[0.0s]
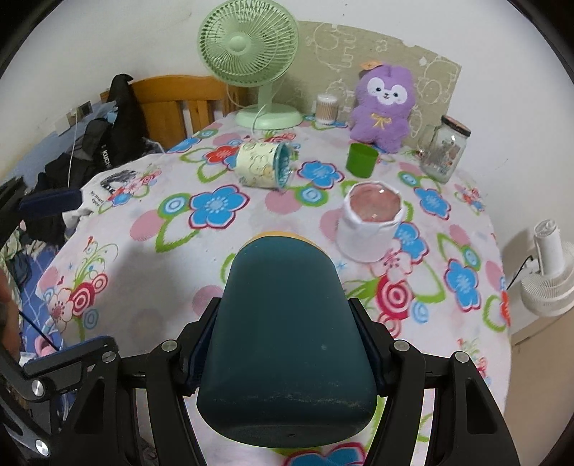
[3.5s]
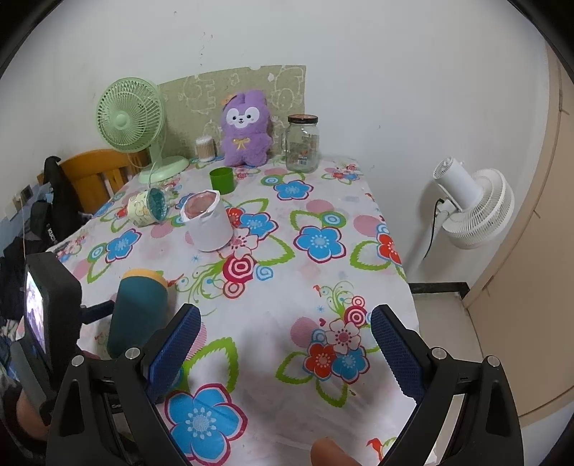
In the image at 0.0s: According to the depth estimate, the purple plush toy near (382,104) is 368 mm from the camera.
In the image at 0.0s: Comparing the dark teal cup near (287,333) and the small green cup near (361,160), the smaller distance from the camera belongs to the dark teal cup.
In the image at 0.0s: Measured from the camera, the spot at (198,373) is 69 mm away.
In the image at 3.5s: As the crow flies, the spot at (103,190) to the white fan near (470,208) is 1386 mm.
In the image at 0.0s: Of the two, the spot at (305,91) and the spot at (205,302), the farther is the spot at (305,91).
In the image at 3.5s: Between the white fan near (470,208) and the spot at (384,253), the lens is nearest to the spot at (384,253).
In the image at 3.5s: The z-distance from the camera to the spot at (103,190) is 717 mm.
